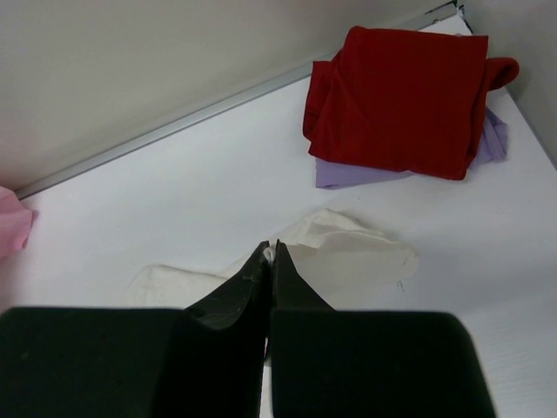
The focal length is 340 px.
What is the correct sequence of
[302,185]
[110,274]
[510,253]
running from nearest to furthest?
[510,253], [302,185], [110,274]

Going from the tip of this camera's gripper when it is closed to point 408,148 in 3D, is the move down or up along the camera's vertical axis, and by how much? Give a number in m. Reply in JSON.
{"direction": "up", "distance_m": 0.094}

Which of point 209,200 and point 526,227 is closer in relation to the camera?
point 526,227

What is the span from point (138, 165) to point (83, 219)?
14.3 centimetres

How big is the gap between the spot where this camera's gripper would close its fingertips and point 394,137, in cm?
34.5

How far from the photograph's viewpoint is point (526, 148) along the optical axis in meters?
0.447

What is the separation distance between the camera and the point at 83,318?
34 mm

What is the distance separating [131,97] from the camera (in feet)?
1.843

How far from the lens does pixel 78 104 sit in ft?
1.793

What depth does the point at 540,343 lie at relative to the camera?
0.382m

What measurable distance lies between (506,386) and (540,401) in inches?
1.27

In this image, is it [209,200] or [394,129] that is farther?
[209,200]

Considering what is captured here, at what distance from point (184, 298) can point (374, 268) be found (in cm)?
28.5

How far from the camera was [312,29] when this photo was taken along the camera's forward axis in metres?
0.533

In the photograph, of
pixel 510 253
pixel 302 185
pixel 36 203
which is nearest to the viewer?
pixel 510 253

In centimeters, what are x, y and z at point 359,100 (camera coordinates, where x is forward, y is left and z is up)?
(45.5, -9.7, 14.1)

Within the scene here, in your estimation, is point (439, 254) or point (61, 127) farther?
point (61, 127)

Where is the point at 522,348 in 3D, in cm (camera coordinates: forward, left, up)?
(38.5, -27.0, -16.2)

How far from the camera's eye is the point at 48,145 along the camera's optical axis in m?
0.615

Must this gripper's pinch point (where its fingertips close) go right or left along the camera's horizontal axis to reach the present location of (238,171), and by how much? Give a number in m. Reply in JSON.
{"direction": "left", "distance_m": 0.071}

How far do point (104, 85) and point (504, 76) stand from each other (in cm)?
57.2

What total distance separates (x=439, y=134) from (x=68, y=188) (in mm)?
659

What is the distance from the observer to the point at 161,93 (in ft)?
1.879

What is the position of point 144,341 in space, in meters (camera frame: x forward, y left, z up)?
(0.032, 0.014, -0.013)

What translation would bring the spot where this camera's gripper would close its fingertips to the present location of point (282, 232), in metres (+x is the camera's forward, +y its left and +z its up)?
(0.357, 0.000, -0.020)

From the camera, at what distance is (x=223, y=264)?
519 mm

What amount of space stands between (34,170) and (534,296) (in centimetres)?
85.3
